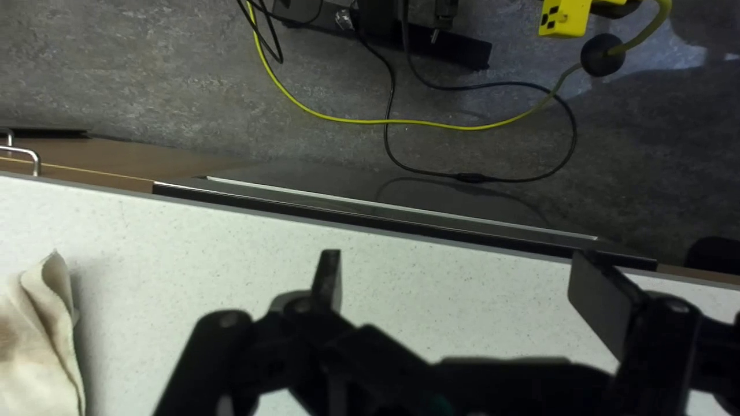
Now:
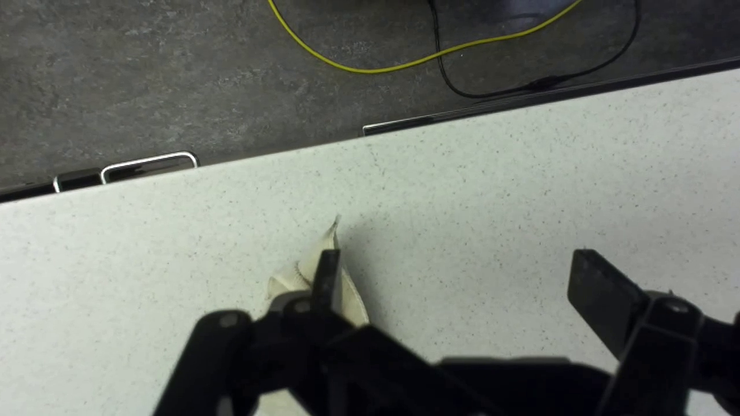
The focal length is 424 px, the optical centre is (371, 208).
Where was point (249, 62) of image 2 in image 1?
[220, 72]
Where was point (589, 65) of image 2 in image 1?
[517, 176]
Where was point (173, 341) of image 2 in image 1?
out of view
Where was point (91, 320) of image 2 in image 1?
out of view
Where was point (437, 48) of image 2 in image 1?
[386, 116]
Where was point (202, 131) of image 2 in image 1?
[160, 117]
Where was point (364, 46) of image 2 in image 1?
[324, 92]
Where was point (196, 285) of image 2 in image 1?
out of view
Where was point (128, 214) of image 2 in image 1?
out of view
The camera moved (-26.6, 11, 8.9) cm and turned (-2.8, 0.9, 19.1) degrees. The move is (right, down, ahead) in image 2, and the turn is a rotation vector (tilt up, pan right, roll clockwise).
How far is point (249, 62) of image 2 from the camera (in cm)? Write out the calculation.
Same point in image 1: (220, 72)
Lens distortion: small
Corrected for the turn = (220, 72) rotated by (2.8, -0.9, -19.1) degrees = (170, 108)
Shift in x = 170 - 249 = -79 px
Pixels from centre = 170 - 371 = -201 px
Depth = (focal length * move right - pixels from centre * move ahead) / shift = (424 * (-26.6) - (-201) * 8.9) / (-79) = (-11278.4 - (-1788.9)) / (-79) = -9489.5 / (-79) = 120.1 cm
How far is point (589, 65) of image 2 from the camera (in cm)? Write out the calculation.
Same point in image 1: (517, 176)
Lens distortion: small
Corrected for the turn = (517, 176) rotated by (2.8, -0.9, -19.1) degrees = (489, 111)
Shift in x = 489 - 589 = -100 px
Pixels from centre = 489 - 371 = 118 px
Depth = (focal length * move right - pixels from centre * move ahead) / shift = (424 * (-26.6) - 118 * 8.9) / (-100) = (-11278.4 - 1050.2) / (-100) = -12328.6 / (-100) = 123.3 cm
